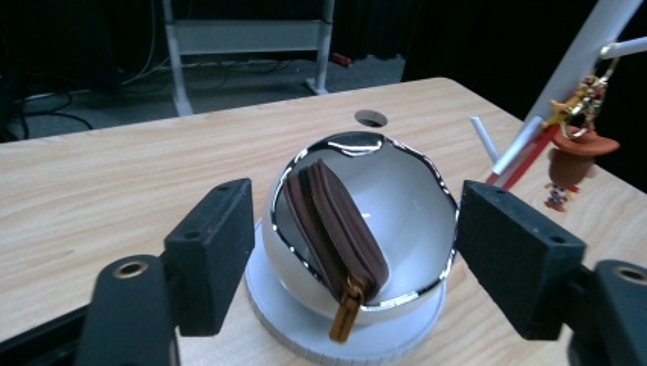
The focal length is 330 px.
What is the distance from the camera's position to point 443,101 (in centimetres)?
56.8

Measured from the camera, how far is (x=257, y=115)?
0.458 m

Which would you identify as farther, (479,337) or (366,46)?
(366,46)

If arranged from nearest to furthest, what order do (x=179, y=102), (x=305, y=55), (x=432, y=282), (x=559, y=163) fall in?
(x=432, y=282) < (x=559, y=163) < (x=179, y=102) < (x=305, y=55)

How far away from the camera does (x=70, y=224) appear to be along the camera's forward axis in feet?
0.936

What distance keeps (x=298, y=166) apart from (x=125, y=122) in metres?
1.639

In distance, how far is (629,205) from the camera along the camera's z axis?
41.5 centimetres

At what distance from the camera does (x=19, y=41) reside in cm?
143.8

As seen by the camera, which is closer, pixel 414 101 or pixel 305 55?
pixel 414 101

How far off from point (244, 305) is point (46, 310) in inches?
5.36

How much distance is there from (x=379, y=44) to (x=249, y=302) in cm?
248.8

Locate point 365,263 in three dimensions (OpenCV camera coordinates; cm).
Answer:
(2.1, 4.0, 16.6)

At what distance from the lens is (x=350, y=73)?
2292 mm

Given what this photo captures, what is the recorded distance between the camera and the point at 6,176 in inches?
12.49

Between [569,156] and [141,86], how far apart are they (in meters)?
2.035

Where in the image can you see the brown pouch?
(336, 232)

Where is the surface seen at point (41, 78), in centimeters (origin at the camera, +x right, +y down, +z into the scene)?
(-138.6, -51.6, 161.6)

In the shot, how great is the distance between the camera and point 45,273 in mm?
250
